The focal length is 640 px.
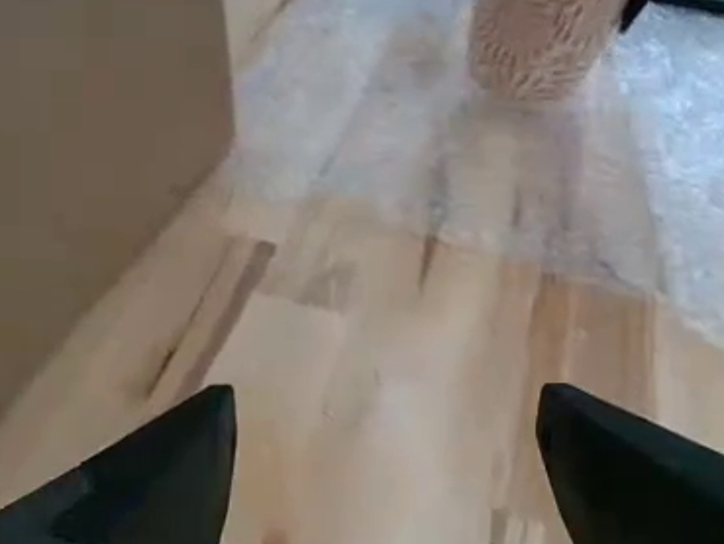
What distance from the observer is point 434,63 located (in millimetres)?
423

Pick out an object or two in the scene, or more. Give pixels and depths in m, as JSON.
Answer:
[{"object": "white orange-patterned ceramic mug", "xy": [548, 16], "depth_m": 0.336}]

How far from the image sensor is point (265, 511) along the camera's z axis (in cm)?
21.2

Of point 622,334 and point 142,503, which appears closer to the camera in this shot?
point 142,503

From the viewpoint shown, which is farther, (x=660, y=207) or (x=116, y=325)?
(x=660, y=207)

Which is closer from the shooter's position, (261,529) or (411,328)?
(261,529)

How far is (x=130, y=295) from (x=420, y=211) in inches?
5.73

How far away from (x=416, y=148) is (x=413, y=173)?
2.3 cm

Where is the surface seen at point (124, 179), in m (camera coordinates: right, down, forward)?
(-0.098, -0.038, 0.261)

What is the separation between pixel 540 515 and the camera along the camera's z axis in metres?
0.218

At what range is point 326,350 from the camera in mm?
260

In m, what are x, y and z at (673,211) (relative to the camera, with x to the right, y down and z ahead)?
(0.161, -0.031, 0.336)

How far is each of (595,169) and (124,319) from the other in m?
0.257

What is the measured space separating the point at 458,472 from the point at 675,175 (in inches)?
8.89

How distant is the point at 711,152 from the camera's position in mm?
374

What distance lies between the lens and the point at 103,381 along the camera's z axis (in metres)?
0.242

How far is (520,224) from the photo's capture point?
0.321m

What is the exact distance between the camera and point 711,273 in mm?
305
